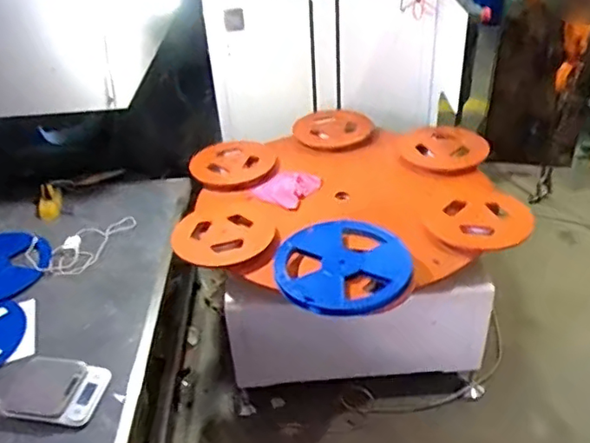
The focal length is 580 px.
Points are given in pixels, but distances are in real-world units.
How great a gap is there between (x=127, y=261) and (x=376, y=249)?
0.68 meters

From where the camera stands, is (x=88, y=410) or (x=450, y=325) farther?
(x=450, y=325)

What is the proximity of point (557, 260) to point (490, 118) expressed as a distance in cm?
68.7

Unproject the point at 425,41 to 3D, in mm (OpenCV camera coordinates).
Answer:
(432, -596, 1946)

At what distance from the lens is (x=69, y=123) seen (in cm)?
234.5

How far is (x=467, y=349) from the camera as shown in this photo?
1581 millimetres

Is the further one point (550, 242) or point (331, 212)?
point (550, 242)

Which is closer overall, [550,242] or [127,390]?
[127,390]

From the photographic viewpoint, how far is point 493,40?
2.46 meters

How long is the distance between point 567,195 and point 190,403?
64.38 inches

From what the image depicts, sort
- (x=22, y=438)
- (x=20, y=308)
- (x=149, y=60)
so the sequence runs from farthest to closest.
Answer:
(x=149, y=60), (x=20, y=308), (x=22, y=438)

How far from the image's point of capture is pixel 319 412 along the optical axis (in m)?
1.67

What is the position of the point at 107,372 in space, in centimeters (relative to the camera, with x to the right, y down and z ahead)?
(-41.4, 33.2, 127.4)

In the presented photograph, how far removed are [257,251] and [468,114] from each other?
4.896 feet

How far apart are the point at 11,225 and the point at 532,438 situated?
1644 mm

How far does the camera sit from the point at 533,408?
1.61 m

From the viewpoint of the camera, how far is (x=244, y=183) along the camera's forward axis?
180.5 centimetres

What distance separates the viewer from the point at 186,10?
93.39 inches

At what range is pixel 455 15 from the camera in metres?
1.87

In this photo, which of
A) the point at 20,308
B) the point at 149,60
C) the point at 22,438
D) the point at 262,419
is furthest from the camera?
the point at 149,60

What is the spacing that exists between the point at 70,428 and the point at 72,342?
263 millimetres

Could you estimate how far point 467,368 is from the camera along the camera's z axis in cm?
159.4

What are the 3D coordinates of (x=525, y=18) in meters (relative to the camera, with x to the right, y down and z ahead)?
(0.845, -0.744, 2.170)
